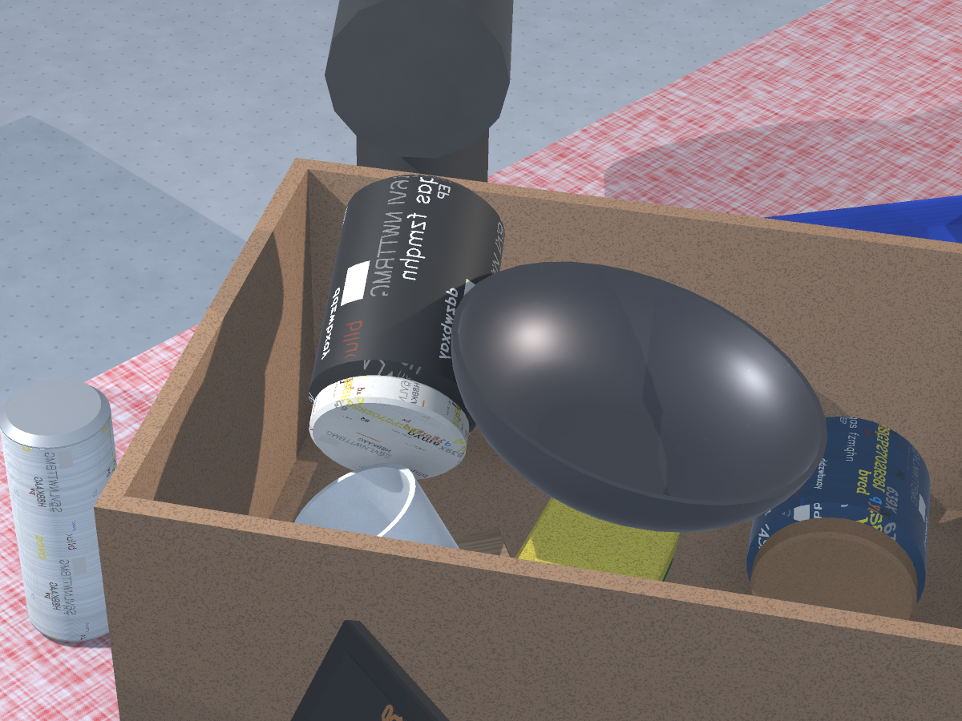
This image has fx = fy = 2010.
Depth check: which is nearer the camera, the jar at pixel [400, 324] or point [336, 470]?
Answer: jar at pixel [400, 324]
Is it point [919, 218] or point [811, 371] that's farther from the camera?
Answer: point [919, 218]
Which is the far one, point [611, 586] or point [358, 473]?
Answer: point [358, 473]
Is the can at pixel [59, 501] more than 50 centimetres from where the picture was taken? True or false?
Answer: true
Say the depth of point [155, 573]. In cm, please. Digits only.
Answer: 86.7
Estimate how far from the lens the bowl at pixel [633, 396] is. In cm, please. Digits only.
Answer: 99.1
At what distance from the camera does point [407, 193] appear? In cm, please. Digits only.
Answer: 97.4
